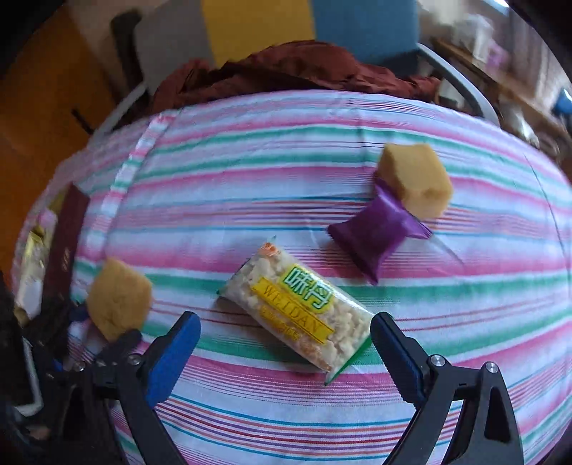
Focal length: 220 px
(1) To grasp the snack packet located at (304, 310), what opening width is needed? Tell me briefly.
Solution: About 4.8 cm.
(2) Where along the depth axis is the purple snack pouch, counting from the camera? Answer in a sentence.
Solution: The purple snack pouch sits about 14.1 cm away.
